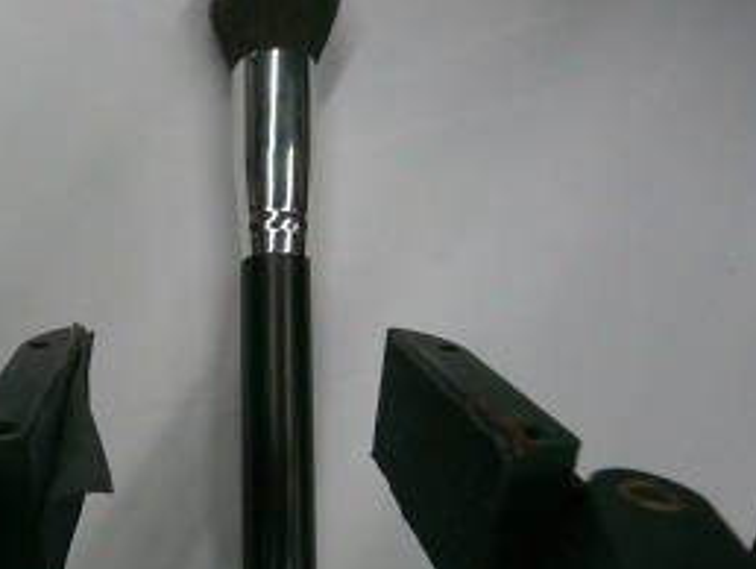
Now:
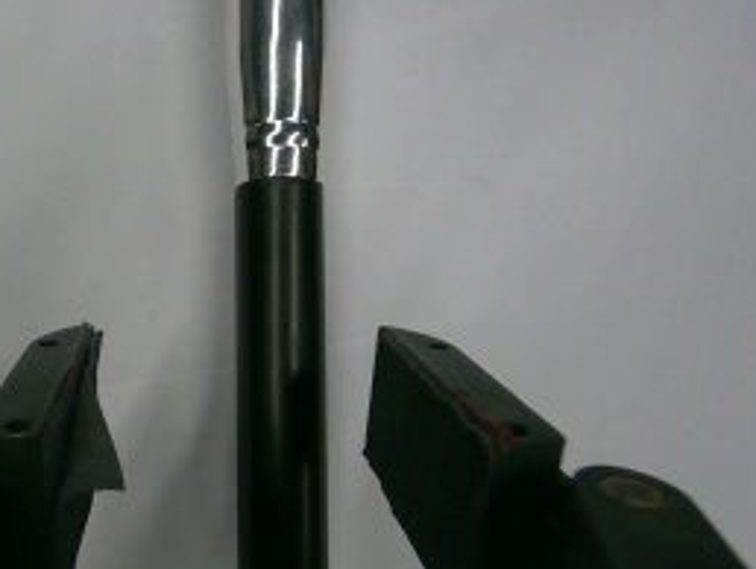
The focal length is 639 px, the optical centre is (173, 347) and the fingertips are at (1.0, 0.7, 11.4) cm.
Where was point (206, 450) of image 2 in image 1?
[214, 471]
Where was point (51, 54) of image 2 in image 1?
[92, 152]
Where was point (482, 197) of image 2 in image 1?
[440, 269]
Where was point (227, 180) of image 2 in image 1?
[233, 255]
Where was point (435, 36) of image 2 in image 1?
[399, 144]
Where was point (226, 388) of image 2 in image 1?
[231, 421]
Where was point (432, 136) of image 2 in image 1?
[398, 221]
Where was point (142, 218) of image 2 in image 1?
[163, 284]
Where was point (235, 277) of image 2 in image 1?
[240, 331]
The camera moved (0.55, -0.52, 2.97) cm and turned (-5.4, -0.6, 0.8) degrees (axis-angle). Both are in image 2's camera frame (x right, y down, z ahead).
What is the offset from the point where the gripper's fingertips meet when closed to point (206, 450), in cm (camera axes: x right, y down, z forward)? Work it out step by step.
Same point in image 1: (214, 471)
Lens distortion: small
Corrected for the turn = (214, 471) rotated by (5.4, 0.6, -0.8) degrees = (221, 409)
Parallax in y = 409 − 450 = -41 px
Pixels from centre = 409 − 347 = 62 px
Depth = (focal length × move down − pixels from centre × move ahead) / parallax = (639 × (-0.52) − 62 × 2.97) / (-41) = (-332.28 − 184.14) / (-41) = -516.42 / (-41) = 12.6 cm
Right of the camera = (x − centre x) × depth / focal length = (206 − 173) × 12.6 / 639 = 0.7 cm
Down from the camera = (y − centre y) × depth / focal length = (450 − 347) × 12.6 / 639 = 2.0 cm
From the fingertips = (right, down, depth) − fingertips = (0.7, 2.0, 12.6) − (1.0, 0.7, 11.4) = (-0.3, 1.3, 1.2) cm
Would the fingertips close on that exact spot? maybe
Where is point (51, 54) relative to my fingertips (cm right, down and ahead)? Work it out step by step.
Same point in image 1: (92, 152)
Lens distortion: small
Corrected for the turn = (92, 152) rotated by (5.4, 0.6, -0.8) degrees = (93, 85)
Parallax in x = 93 − 51 = 42 px
Pixels from centre = 93 − 173 = -80 px
Depth = (focal length × move right − pixels from centre × move ahead) / parallax = (639 × 0.55 − (-80) × 2.97) / 42 = (351.45 − (-237.6)) / 42 = 589.05 / 42 = 14.0 cm
Right of the camera = (x − centre x) × depth / focal length = (51 − 173) × 14.0 / 639 = -2.7 cm
Down from the camera = (y − centre y) × depth / focal length = (54 − 347) × 14.0 / 639 = -6.4 cm
From the fingertips = (right, down, depth) − fingertips = (-2.7, -6.4, 14.0) − (1.0, 0.7, 11.4) = (-3.7, -7.1, 2.6) cm
Would the fingertips close on that exact spot? no
